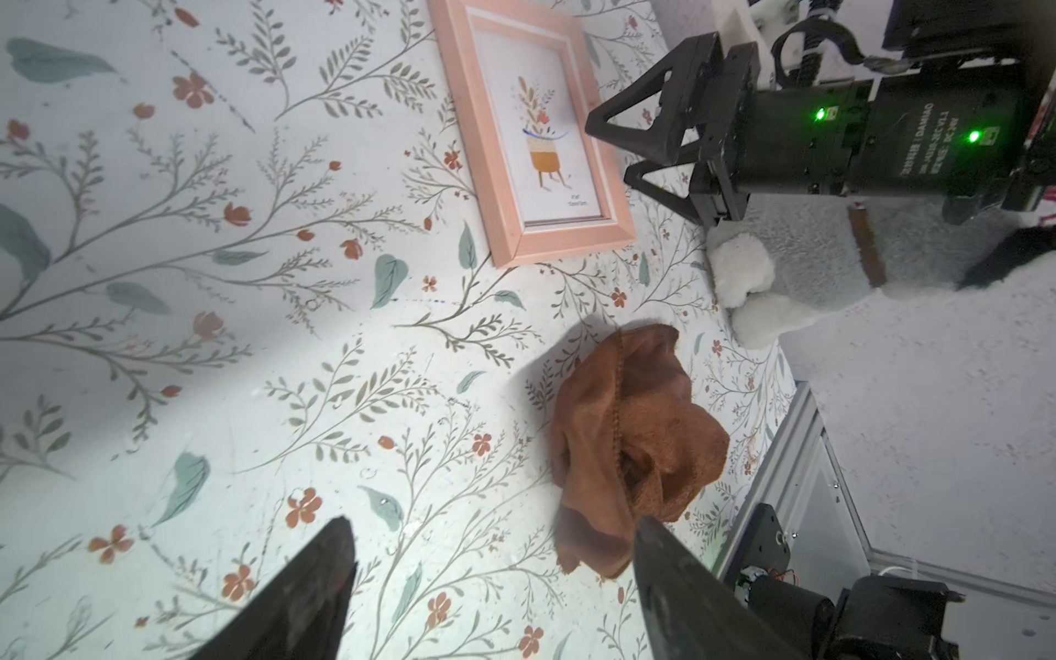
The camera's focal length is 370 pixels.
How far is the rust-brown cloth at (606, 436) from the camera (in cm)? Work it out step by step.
Actual size ≈ 12.1 cm
Edges: (559, 390), (682, 512)
Size in the image = √((682 - 559)² + (512 - 390)²) = 173 px
Depth = focal length · actual size / size in the image = 370 · 12.1 / 173 = 25.9 cm
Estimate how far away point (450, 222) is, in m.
0.237
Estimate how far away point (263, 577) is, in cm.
16.7
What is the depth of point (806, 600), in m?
0.329
